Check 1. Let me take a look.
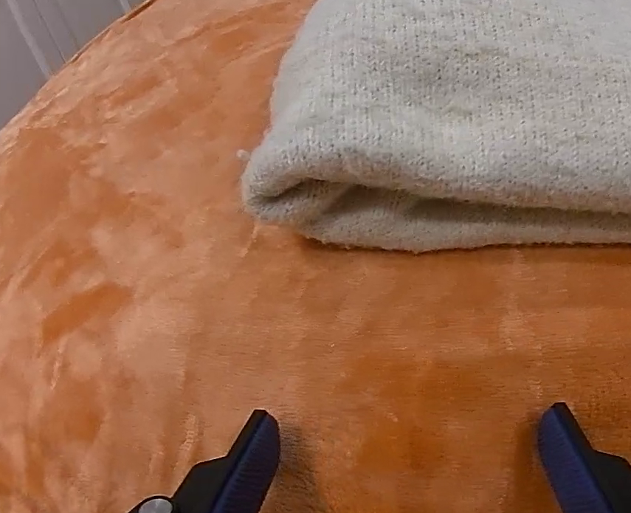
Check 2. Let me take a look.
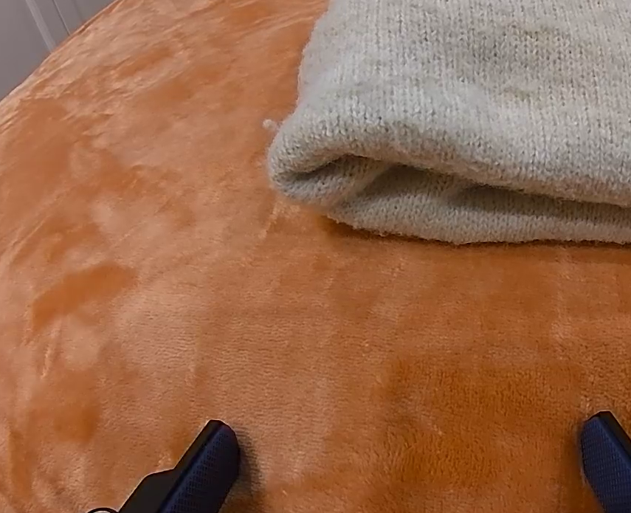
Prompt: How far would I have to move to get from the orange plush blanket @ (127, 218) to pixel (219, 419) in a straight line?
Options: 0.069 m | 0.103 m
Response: 0.103 m

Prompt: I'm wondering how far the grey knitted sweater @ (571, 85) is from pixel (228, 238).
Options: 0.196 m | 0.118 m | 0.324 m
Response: 0.118 m

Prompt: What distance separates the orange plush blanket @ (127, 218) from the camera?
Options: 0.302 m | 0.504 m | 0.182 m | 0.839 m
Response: 0.182 m

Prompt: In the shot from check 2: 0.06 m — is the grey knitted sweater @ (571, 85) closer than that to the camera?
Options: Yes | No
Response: No

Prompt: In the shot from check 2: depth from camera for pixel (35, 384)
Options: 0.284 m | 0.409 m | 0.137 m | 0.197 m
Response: 0.137 m

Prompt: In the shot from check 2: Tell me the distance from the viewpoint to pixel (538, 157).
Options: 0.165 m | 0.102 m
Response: 0.102 m

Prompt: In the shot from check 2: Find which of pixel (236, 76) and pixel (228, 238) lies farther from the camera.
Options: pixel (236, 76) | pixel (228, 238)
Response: pixel (236, 76)

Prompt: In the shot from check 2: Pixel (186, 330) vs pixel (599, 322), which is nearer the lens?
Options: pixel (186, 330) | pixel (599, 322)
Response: pixel (599, 322)

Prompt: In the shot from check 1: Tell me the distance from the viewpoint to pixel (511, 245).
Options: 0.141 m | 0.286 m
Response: 0.141 m

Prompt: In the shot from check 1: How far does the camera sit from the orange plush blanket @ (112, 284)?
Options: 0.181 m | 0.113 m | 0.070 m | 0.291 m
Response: 0.181 m

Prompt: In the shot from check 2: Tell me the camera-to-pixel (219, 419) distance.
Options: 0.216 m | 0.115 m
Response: 0.115 m

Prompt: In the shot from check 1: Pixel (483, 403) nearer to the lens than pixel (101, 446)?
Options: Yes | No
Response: Yes

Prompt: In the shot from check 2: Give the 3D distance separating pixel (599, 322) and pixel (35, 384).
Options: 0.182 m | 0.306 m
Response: 0.182 m

